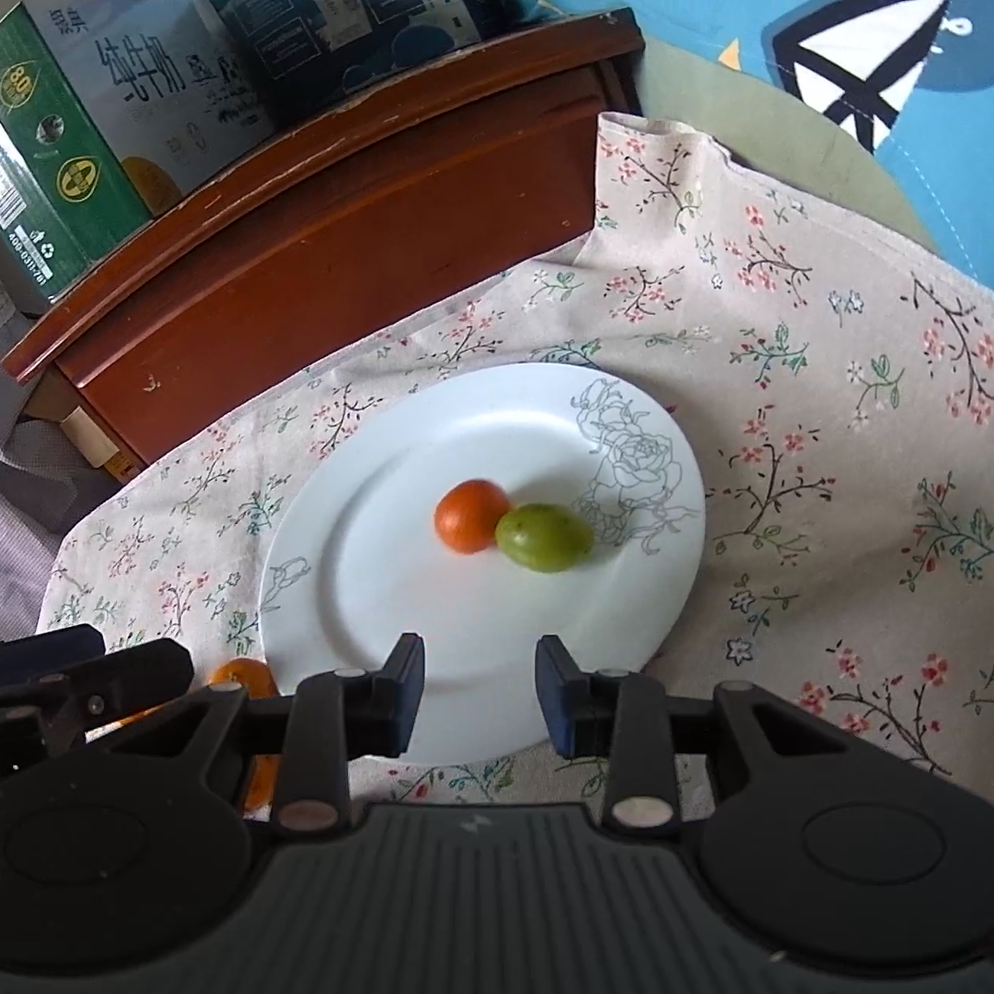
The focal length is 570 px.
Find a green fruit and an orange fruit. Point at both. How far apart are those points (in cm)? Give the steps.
Green fruit: pixel (539, 536), depth ≈ 20.9 cm
Orange fruit: pixel (471, 508), depth ≈ 22.7 cm
Difference in the image plane ≈ 2.7 cm
Depth difference = 22.7 - 20.9 = 1.8 cm
Straight-line distance = √(difference in the image plane² + depth difference²) = √(2.7² + 1.8²) = 3.2 cm
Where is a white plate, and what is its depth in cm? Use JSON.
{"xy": [360, 571], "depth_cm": 26.2}
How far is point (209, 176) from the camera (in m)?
0.341
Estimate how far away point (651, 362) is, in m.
0.269
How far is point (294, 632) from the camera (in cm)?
24.3
